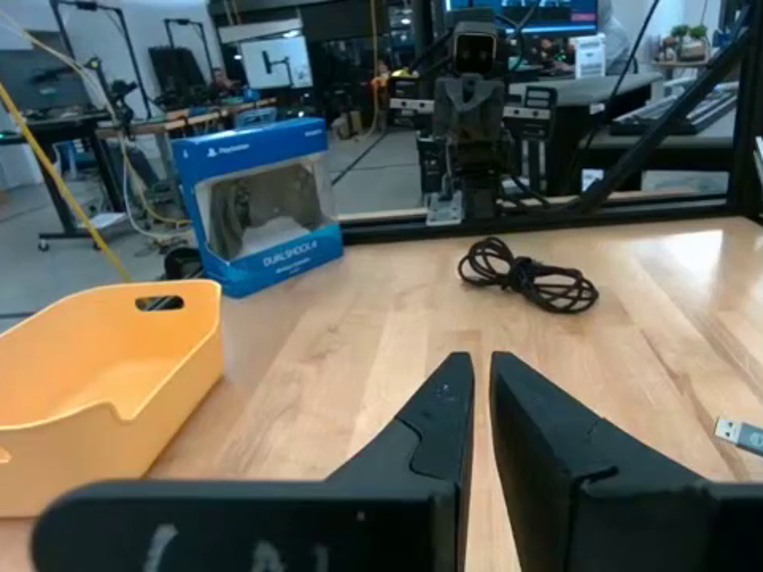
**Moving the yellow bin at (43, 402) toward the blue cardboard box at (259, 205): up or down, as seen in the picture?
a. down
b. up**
b. up

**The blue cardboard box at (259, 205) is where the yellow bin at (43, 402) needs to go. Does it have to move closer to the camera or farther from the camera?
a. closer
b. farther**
b. farther

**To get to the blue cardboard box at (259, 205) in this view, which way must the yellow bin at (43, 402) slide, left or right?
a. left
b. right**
b. right

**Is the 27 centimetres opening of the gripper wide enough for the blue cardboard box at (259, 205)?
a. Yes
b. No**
a. Yes

